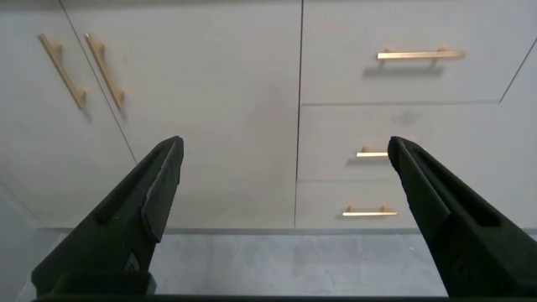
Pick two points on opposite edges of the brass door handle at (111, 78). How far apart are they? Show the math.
Actual size ≈ 12.4 cm
Endpoints: (93, 39), (123, 103)
Size in pixels = √((123 − 93)² + (103 − 39)²) = 71 px
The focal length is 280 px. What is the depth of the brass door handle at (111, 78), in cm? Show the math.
Distance = focal length × actual size ÷ size in pixels = 280 × 12.4 ÷ 71 = 48.9 cm
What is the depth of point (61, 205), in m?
0.79
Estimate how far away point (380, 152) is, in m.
0.60
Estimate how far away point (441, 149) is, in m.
0.60
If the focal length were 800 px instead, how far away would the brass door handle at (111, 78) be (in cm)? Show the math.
Distance = focal length × actual size ÷ size in pixels = 800 × 12.4 ÷ 71 = 139.7 cm
